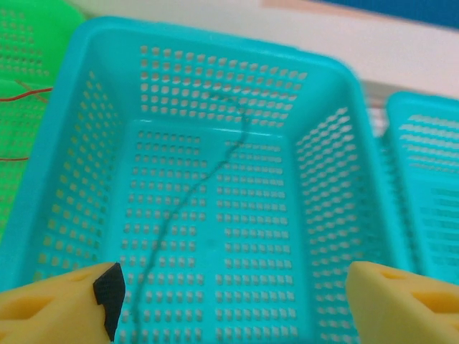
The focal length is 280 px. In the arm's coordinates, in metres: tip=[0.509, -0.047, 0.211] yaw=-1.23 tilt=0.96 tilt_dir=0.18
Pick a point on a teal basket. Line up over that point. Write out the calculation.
Teal basket: at (152, 103)
Going straight down, the gripper lands at: (188, 305)
Offset right in the picture ≈ -0.054 m
Offset up in the picture ≈ 0.197 m
Picture right, in the arm's axes = (cos(yaw), sin(yaw)) = (cos(-1.23), sin(-1.23)) = (0.334, -0.942)
Picture up, in the arm's axes = (-sin(yaw), cos(yaw)) = (0.942, 0.334)
Move = offset right · picture right + offset up · picture up = -0.054 · (0.334, -0.942) + 0.197 · (0.942, 0.334) = (0.168, 0.117) m
Target = tip + move = (0.509, -0.047) + (0.168, 0.117) = (0.677, 0.070) m
Length of the move = √(0.168² + 0.117²) = 0.205 m
Lined up already (within 0.02 m)? 0.205 ≥ 0.02, so no
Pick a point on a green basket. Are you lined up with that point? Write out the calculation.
Green basket: at (37, 28)
Going straight down, the gripper lands at: (188, 305)
Offset right in the picture ≈ -0.164 m
Offset up in the picture ≈ 0.233 m
Picture right, in the arm's axes = (cos(yaw), sin(yaw)) = (cos(-1.23), sin(-1.23)) = (0.334, -0.942)
Picture up, in the arm's axes = (-sin(yaw), cos(yaw)) = (0.942, 0.334)
Move = offset right · picture right + offset up · picture up = -0.164 · (0.334, -0.942) + 0.233 · (0.942, 0.334) = (0.165, 0.232) m
Target = tip + move = (0.509, -0.047) + (0.165, 0.232) = (0.674, 0.185) m
Length of the move = √(0.165² + 0.232²) = 0.285 m
Lined up (within 0.02 m)? 0.285 ≥ 0.02, so no
